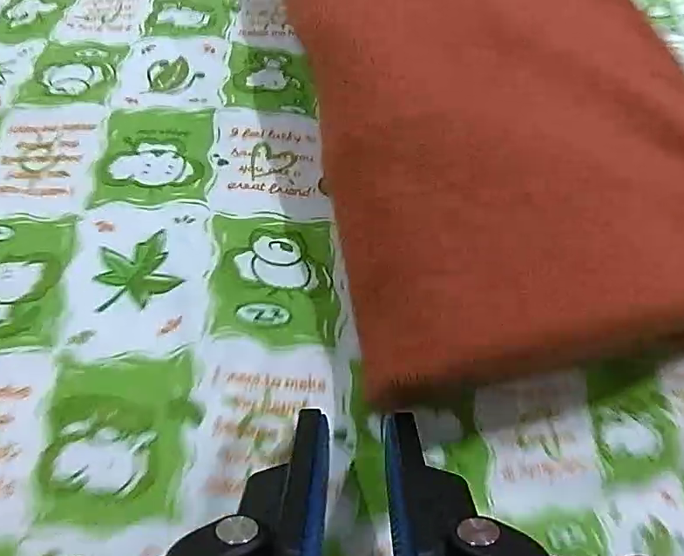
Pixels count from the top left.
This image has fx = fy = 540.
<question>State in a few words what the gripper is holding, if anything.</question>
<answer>Nothing, it's empty</answer>
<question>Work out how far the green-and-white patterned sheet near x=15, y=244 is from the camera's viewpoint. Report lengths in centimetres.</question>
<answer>~14.2 cm</answer>
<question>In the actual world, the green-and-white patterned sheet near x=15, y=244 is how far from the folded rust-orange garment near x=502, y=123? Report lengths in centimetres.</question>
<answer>~16.1 cm</answer>
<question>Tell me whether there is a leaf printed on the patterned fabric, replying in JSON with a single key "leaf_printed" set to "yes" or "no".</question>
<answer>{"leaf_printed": "yes"}</answer>
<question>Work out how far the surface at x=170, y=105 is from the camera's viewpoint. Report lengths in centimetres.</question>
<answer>~18.7 cm</answer>
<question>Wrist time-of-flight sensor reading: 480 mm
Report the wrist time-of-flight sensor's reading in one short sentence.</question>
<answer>The wrist time-of-flight sensor reads 480 mm.</answer>
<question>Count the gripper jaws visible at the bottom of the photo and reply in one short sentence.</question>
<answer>There are two gripper jaws visible.</answer>
